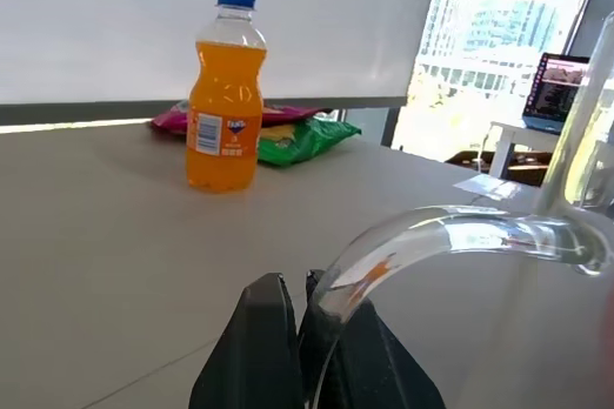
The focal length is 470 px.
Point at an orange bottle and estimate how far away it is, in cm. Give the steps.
Location: (226, 104)
Endpoints: (195, 85), (258, 89)
Span in the image = √((258 − 195)² + (89 − 85)²) = 63 px
Physical span ≈ 5.2 cm
Depth = focal length × physical span ÷ span in the image = 470 × 5.2 ÷ 63 = 38.8 cm
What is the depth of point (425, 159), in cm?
64.6
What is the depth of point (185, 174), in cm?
44.6
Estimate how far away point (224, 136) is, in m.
0.381
